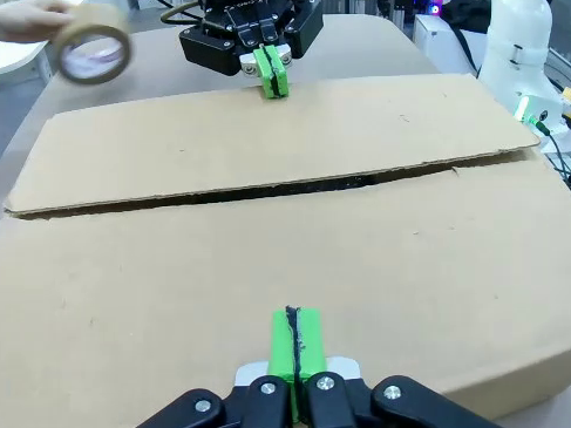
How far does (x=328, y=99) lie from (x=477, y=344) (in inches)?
7.89

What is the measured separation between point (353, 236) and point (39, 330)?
0.504ft

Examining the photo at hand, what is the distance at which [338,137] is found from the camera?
261 millimetres

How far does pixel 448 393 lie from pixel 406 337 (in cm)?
2.9

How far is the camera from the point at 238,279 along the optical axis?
0.597 feet

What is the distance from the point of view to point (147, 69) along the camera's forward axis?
0.589 meters

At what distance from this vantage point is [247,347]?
15.7 centimetres

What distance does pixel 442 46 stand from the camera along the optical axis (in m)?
1.795

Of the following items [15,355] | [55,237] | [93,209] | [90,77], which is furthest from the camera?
[90,77]

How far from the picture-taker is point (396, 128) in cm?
26.8

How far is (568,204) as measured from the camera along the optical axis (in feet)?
0.694

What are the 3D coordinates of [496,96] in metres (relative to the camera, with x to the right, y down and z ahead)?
(0.369, -0.203, 0.658)

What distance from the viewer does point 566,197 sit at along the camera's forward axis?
0.215 meters

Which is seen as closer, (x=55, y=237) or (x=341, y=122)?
(x=55, y=237)

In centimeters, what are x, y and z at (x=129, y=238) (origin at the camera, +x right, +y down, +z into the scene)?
(-7.6, 1.2, 19.8)

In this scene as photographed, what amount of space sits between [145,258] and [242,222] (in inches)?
2.05

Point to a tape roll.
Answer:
(89,46)

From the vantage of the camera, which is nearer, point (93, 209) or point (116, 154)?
point (93, 209)
